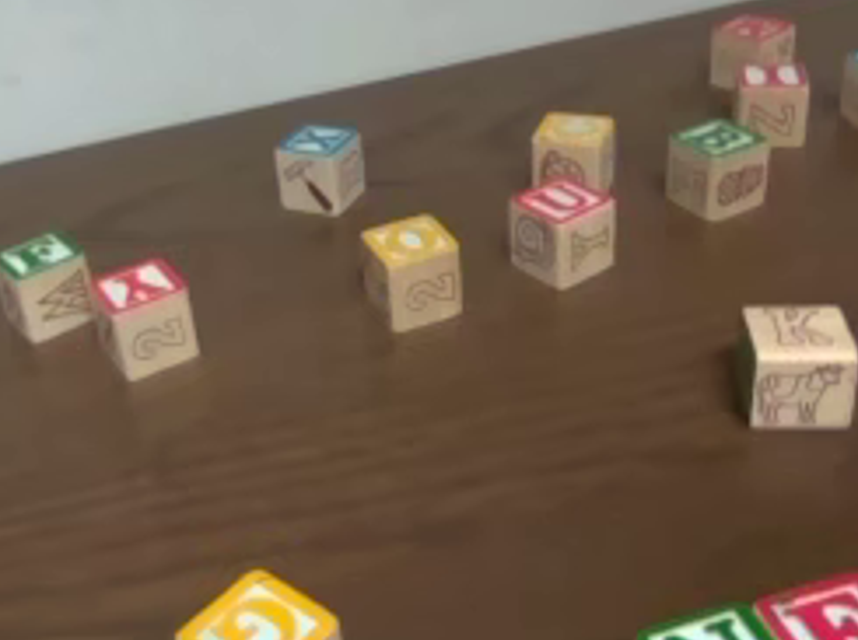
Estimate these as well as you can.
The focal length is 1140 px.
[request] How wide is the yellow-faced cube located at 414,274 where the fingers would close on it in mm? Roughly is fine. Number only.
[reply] 36
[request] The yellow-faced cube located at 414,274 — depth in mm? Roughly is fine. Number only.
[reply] 422
